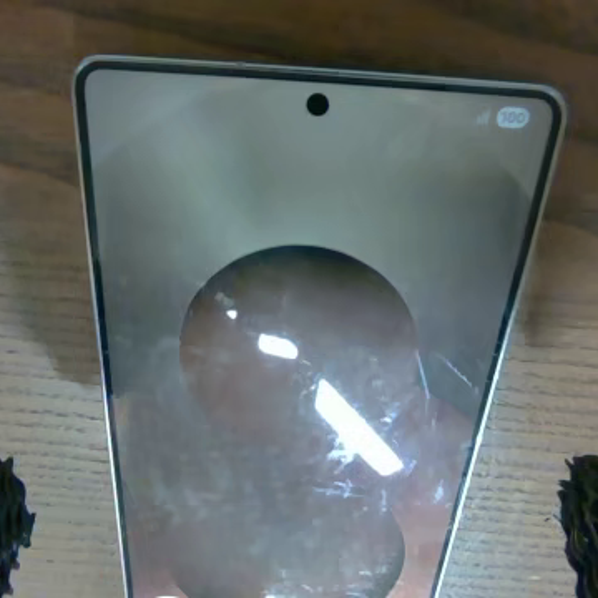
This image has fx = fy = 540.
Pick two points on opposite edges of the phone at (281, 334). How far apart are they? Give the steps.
Real size ≈ 8.2 cm
Endpoints: (96, 324), (504, 348)
Size in pixels = √((504 - 96)² + (348 - 324)²) = 409 px
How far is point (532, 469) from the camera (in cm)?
12.7
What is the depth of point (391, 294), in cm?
10.3
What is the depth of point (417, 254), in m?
0.100
